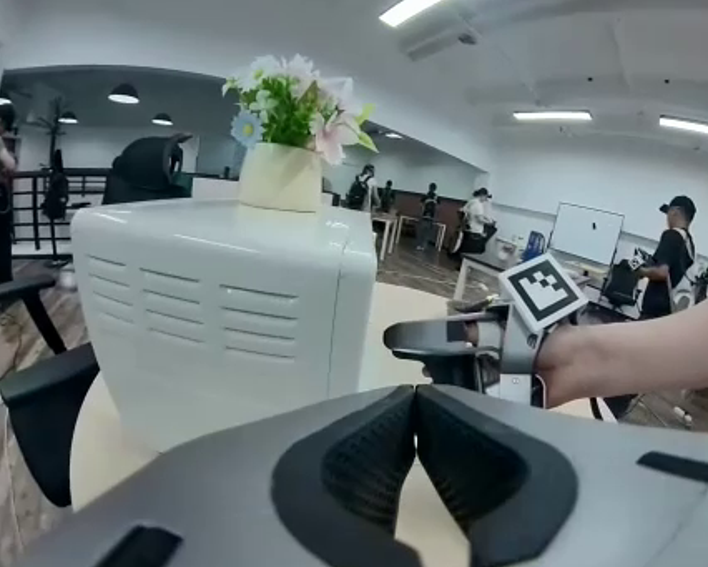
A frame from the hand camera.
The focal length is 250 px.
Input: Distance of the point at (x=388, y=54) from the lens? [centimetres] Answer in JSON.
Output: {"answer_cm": 283.4}
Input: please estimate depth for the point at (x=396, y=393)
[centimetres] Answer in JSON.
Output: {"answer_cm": 9.9}
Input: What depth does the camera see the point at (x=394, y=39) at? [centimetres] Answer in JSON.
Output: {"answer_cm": 272.5}
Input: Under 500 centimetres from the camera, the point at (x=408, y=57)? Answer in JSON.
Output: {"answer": true}
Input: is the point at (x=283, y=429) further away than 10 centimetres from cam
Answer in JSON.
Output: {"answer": false}
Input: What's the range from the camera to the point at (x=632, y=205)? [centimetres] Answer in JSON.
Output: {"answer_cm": 231.2}
